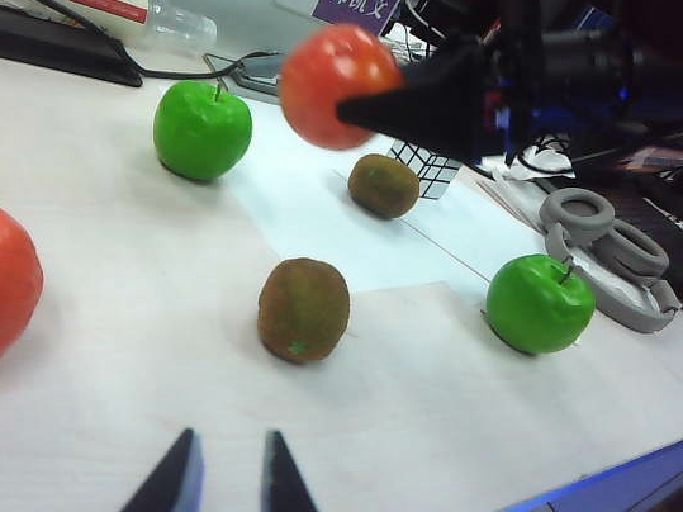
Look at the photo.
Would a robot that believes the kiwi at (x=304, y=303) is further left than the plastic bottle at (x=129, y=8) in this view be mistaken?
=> Yes.
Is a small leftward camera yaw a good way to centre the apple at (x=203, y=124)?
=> Yes.
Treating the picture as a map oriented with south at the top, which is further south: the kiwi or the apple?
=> The apple.
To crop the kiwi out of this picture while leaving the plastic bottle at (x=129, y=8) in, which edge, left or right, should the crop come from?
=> Right.
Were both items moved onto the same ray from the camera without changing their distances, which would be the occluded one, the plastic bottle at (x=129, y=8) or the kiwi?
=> The plastic bottle.
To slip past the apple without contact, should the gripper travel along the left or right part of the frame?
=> Right.
